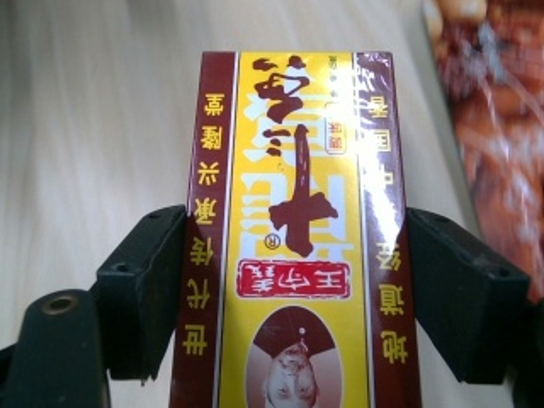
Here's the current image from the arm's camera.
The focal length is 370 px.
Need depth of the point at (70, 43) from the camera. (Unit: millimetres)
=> 161 mm
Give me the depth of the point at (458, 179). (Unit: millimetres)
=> 139 mm
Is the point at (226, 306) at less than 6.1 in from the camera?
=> Yes
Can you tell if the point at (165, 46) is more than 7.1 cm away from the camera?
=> Yes
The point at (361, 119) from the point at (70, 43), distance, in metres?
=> 0.142 m
